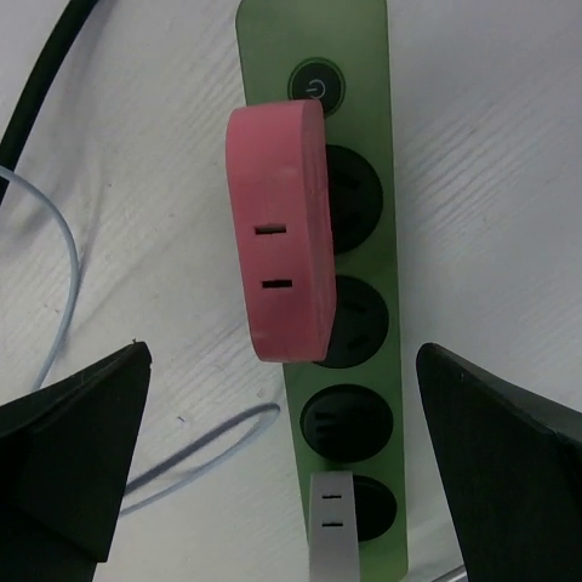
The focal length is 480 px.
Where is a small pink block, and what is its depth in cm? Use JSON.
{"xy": [275, 140], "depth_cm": 10.0}
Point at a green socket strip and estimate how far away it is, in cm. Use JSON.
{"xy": [306, 49], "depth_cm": 14.3}
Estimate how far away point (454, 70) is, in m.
0.167
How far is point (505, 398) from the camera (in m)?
0.099
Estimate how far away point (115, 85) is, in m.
0.179
